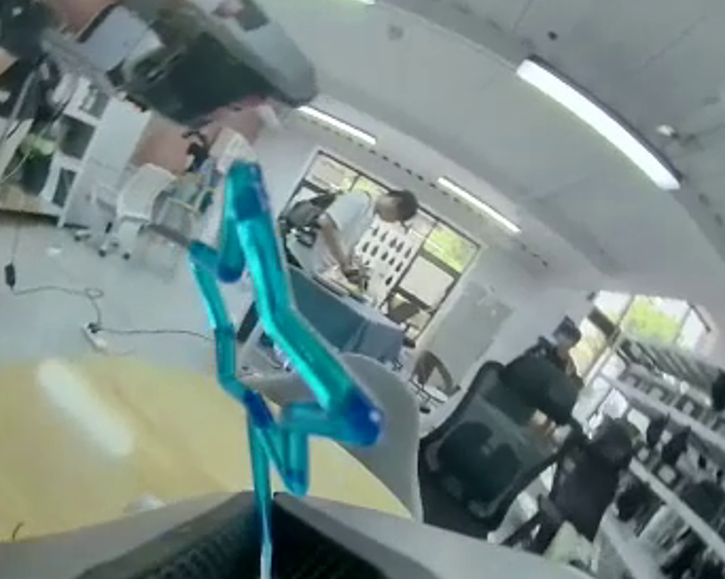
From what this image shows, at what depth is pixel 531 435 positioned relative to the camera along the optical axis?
120.4cm

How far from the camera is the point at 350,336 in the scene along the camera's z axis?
60.92 inches

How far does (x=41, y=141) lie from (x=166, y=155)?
2987 mm

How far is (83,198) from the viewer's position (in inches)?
89.96

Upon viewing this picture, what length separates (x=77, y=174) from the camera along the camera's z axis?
2136 millimetres

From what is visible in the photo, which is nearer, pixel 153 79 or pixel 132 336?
pixel 153 79

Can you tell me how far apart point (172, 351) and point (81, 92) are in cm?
243.8

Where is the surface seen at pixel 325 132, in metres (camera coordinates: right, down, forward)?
(-0.579, -2.901, 5.754)

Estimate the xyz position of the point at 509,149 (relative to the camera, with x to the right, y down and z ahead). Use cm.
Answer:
(157.1, -145.9, 332.9)

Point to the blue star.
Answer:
[270,312]

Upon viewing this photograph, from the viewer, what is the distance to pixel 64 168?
2.075 meters

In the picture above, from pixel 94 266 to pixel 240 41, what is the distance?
277.6 centimetres

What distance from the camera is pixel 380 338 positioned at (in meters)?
1.839

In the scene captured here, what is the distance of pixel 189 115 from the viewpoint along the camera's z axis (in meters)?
0.198

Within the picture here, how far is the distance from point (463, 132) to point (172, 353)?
3616 millimetres

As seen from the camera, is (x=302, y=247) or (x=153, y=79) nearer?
(x=153, y=79)

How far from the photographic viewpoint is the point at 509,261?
225.66 inches

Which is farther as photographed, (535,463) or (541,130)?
(541,130)
